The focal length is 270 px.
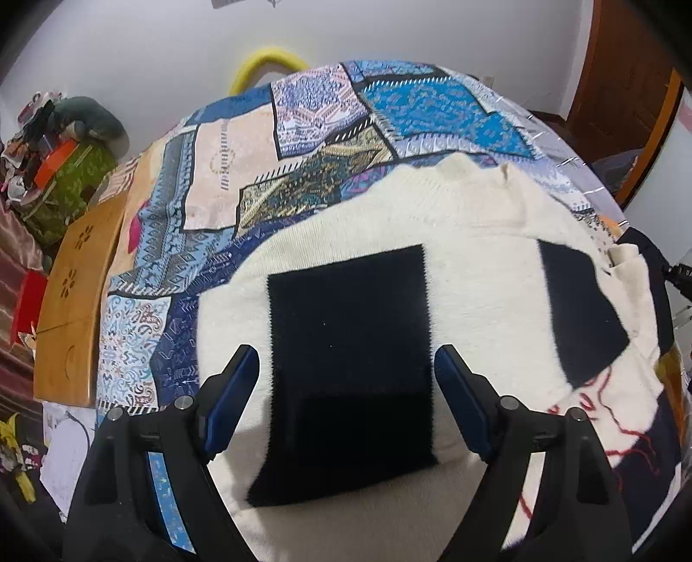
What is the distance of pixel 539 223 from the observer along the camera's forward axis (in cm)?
18.7

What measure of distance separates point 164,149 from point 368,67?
1.547ft

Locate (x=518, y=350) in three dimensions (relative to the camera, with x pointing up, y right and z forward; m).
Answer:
(-0.043, 0.103, 0.132)

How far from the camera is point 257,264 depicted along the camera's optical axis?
18.9 centimetres

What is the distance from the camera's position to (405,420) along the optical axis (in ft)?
0.396

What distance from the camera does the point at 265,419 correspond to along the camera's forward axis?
13.7 cm

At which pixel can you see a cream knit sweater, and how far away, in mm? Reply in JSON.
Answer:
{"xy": [476, 277], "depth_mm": 153}

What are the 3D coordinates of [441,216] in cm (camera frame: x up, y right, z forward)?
(4.7, 7.1, 18.8)

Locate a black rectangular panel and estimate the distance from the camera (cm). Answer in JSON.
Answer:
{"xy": [350, 368], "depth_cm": 14.1}

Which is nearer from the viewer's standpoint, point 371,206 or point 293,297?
point 293,297

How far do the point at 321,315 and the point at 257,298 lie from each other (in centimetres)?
4.6

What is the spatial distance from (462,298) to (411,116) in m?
0.345

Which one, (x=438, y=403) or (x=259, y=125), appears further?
(x=259, y=125)

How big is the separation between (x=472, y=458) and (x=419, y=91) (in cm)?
56.7

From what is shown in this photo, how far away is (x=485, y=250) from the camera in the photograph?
164mm

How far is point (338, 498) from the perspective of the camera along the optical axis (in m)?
0.102

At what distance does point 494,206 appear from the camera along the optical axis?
0.602ft

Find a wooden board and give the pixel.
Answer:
(81, 280)

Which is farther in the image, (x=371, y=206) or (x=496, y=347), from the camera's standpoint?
(x=371, y=206)

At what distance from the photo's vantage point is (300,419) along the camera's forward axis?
0.440 ft
